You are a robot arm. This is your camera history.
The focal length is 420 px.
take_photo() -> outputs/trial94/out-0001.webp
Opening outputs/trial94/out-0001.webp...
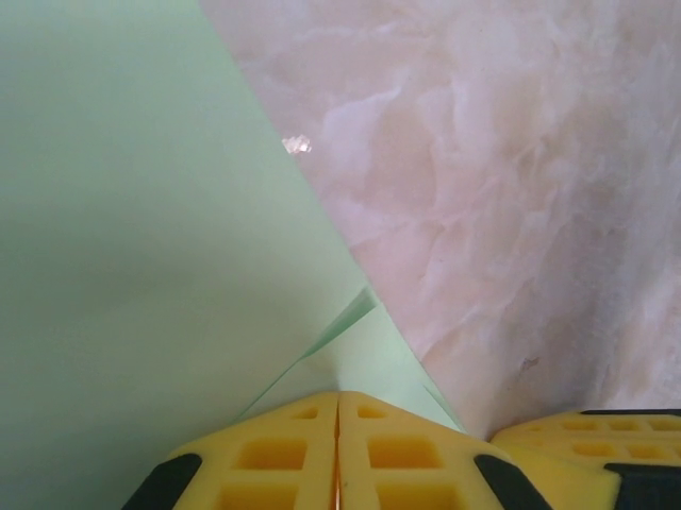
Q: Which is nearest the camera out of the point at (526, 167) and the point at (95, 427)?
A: the point at (95, 427)
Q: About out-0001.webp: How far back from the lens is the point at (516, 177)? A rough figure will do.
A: 118 millimetres
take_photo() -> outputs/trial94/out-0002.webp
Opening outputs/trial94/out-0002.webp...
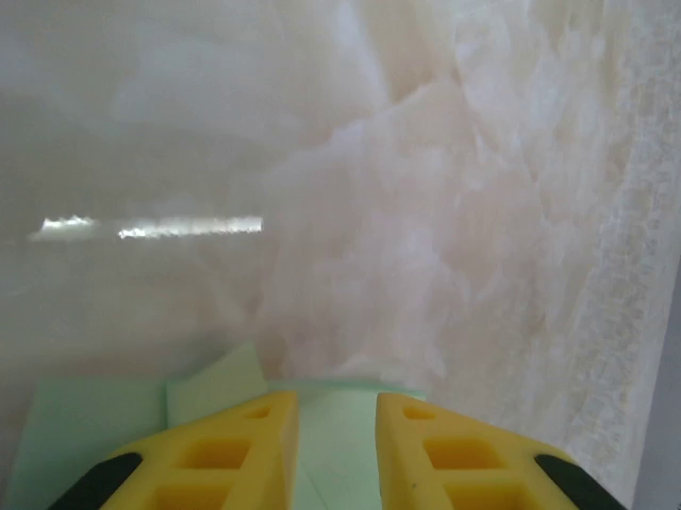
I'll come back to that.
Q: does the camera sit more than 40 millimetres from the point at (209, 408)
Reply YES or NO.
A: YES
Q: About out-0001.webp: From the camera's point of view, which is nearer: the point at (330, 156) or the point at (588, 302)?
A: the point at (330, 156)
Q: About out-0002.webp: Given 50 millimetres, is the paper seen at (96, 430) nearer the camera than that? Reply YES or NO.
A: NO
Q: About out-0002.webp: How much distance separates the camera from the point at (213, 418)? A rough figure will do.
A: 76 millimetres
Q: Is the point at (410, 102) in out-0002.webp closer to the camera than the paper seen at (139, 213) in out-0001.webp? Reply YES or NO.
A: NO
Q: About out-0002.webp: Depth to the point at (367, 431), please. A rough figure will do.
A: 116 millimetres
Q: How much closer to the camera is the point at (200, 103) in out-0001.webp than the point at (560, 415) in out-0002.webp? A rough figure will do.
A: 175 millimetres
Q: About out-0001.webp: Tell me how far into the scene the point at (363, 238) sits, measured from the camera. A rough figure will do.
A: 90 millimetres
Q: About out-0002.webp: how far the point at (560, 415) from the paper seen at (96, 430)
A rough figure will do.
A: 251 millimetres
